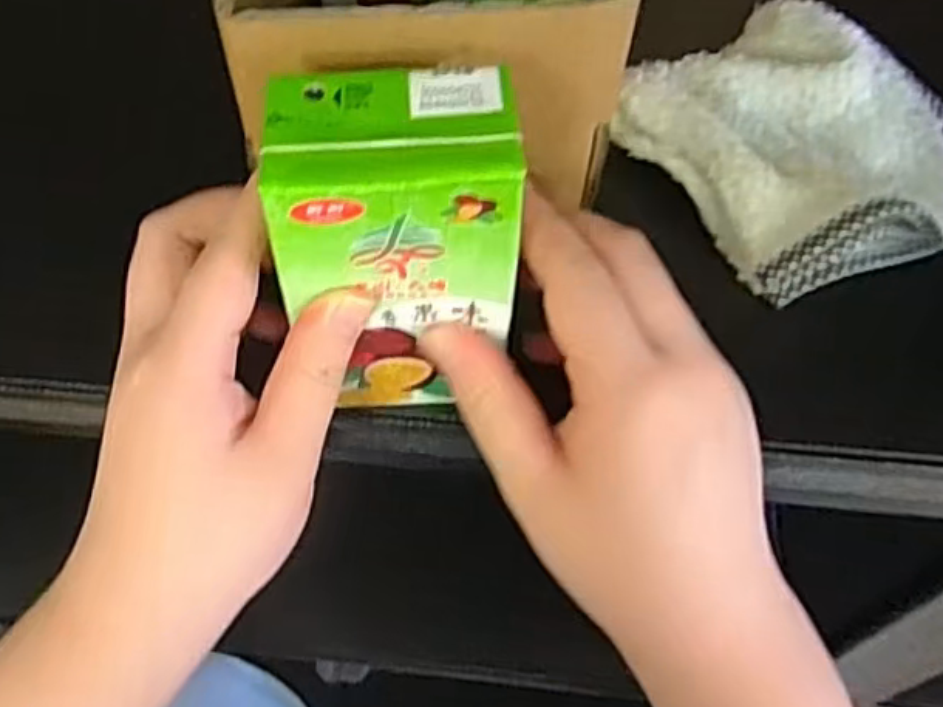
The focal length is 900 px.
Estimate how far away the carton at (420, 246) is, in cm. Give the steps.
Edge pixels: (390, 67), (390, 407)
Actual span ≈ 9.8 cm
Apparent span = 407 − 67 = 340 px
Depth = focal length × actual span / apparent span = 900 × 9.8 / 340 = 25.9 cm
